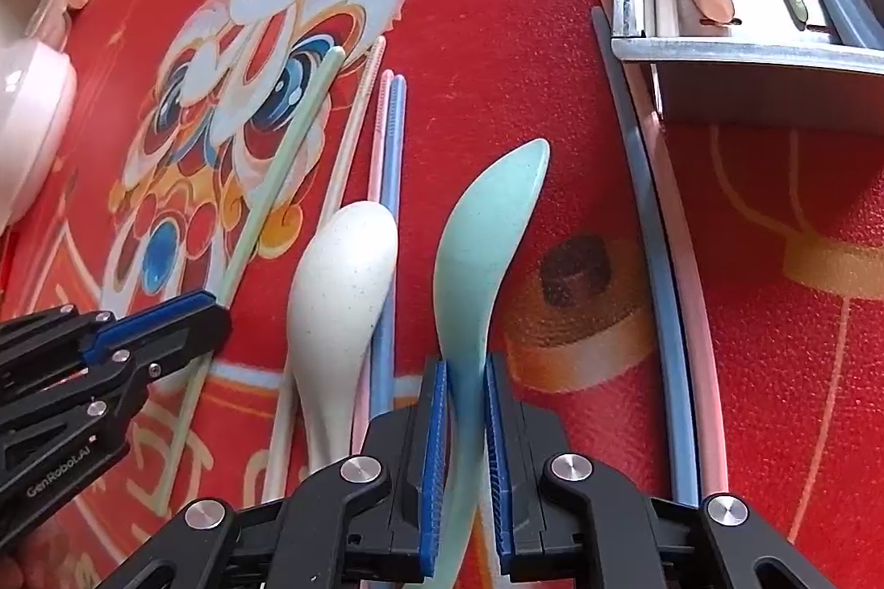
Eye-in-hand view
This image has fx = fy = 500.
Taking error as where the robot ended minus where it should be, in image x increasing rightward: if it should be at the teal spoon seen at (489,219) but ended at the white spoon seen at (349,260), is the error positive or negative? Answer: negative
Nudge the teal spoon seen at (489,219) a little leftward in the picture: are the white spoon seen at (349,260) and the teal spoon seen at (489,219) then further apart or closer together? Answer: closer together
